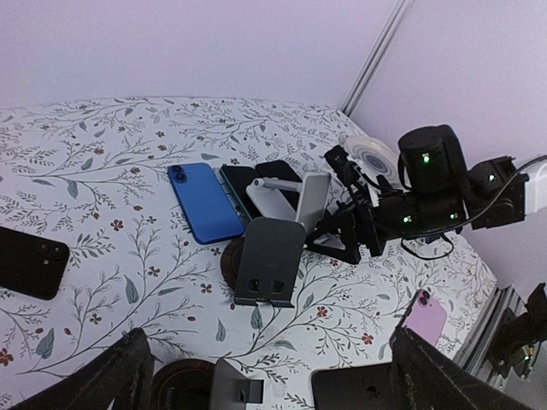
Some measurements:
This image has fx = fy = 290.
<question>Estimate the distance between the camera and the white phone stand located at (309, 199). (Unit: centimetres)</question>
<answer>38.0</answer>
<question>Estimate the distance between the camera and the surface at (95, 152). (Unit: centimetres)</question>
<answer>39.3</answer>
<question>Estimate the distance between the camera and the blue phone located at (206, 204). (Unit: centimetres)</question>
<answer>39.7</answer>
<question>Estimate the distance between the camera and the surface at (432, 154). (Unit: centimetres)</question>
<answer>26.6</answer>
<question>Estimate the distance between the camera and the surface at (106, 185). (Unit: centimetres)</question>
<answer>35.9</answer>
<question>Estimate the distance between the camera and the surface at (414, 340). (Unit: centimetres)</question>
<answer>7.8</answer>
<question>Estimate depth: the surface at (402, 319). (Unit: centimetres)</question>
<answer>37.9</answer>
